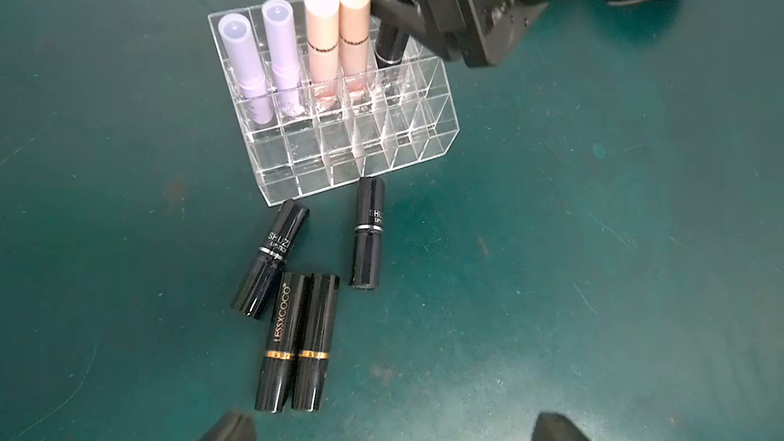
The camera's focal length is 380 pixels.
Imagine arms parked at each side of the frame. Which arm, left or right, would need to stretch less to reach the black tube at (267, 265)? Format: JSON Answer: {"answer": "left"}
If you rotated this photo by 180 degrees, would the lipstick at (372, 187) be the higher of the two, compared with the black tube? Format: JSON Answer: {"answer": "no"}
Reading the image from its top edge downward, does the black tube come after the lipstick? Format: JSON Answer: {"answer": "yes"}
